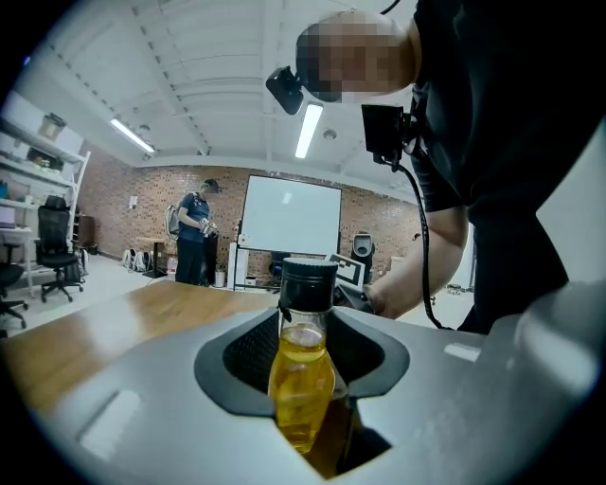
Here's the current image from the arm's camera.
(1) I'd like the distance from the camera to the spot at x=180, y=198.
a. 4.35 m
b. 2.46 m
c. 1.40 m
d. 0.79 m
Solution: b
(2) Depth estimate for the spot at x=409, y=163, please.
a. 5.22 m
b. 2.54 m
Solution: b
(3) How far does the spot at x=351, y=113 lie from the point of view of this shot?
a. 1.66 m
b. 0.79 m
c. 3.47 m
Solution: a
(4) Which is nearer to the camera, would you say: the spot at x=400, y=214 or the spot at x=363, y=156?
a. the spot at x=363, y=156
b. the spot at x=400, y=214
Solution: a
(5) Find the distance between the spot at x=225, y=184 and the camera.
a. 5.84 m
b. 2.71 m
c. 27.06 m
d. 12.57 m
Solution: b
